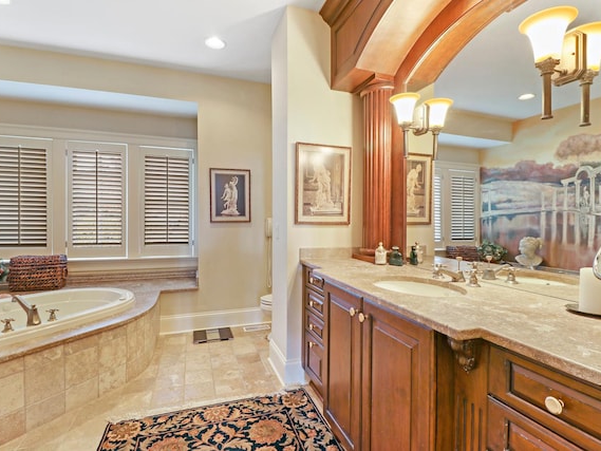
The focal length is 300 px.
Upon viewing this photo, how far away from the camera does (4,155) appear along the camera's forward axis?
3.39 m

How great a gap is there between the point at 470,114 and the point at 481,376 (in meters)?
1.38

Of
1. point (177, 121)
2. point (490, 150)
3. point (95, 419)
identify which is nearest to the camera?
point (490, 150)

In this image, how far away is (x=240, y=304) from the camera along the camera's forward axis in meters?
3.62

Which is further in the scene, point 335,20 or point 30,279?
point 30,279

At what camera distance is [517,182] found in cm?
139

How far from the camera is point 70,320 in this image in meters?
2.16

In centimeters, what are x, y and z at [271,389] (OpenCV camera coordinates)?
(-21, 123, 226)

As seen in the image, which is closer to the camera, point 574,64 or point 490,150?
point 574,64

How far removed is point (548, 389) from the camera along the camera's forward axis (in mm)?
730

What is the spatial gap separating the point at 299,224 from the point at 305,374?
117 cm

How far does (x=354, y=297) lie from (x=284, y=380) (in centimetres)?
126

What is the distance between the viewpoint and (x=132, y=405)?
2.06 metres

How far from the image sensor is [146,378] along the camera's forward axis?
2412mm

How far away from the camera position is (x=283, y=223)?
2.40 m

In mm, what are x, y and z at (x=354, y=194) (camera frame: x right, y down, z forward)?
(450, -254, 2509)

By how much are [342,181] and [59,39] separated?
291cm

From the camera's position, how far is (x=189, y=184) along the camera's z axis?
3.93 meters

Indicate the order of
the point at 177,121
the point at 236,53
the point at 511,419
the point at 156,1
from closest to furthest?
the point at 511,419 < the point at 156,1 < the point at 236,53 < the point at 177,121

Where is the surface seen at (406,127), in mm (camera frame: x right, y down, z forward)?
(718, -666, 2038)

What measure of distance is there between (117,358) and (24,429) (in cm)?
58

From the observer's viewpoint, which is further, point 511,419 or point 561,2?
point 561,2

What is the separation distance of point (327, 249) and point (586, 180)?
63.4 inches
